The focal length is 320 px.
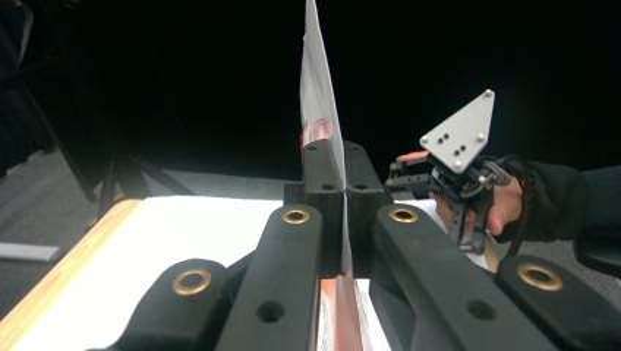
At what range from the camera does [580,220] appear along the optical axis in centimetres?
35.8

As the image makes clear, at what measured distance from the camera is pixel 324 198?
0.282ft

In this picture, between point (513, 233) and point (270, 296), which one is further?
point (513, 233)

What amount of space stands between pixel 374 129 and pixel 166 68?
0.816 m

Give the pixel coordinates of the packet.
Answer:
(315, 94)

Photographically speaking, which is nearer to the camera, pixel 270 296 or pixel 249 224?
pixel 270 296

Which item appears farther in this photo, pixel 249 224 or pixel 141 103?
pixel 141 103

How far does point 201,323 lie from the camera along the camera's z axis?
0.162 feet

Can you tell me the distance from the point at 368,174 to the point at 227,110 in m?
1.235

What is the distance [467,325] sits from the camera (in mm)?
47

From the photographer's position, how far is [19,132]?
1.796 m

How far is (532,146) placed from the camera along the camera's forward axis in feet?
3.522

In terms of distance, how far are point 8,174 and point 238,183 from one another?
141.6 cm

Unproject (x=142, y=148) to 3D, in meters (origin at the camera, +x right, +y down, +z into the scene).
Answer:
(-0.760, -0.124, 1.434)

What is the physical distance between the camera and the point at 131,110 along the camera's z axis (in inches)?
52.36

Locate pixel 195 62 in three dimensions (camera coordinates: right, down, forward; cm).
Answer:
(-42.4, -41.9, 116.6)

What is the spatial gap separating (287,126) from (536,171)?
967 millimetres

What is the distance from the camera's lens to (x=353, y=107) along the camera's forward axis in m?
1.116
